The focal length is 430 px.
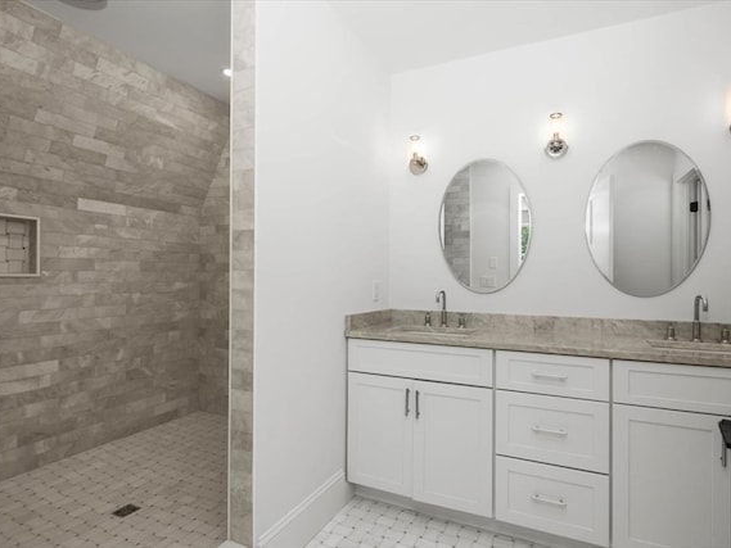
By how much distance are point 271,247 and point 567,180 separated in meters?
1.76

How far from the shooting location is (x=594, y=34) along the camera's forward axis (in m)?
2.39

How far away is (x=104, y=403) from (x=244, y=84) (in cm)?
260

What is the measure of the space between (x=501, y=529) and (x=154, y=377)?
2.82 meters

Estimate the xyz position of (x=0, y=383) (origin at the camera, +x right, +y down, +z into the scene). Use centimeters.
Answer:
(-215, 64, 261)

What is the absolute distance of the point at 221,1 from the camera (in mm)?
2222

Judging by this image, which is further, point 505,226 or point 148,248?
point 148,248

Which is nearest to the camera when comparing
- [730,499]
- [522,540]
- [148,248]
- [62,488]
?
[730,499]

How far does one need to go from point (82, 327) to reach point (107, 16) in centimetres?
197

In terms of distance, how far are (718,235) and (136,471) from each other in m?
3.63

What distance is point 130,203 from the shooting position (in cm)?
331

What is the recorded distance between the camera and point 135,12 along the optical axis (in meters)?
2.31

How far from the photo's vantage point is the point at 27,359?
273 cm

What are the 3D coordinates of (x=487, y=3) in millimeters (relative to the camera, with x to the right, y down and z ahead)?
(638, -1411, 2190)

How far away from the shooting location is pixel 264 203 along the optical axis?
1818mm

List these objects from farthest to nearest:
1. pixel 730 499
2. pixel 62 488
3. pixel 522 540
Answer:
pixel 62 488
pixel 522 540
pixel 730 499

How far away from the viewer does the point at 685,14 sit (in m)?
2.18

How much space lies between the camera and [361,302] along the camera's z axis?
263cm

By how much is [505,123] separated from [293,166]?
4.70ft

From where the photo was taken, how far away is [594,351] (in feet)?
6.02

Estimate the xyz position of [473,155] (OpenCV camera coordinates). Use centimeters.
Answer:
(70, -76, 272)

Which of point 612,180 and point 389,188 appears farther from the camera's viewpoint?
point 389,188

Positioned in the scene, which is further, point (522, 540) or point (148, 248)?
point (148, 248)
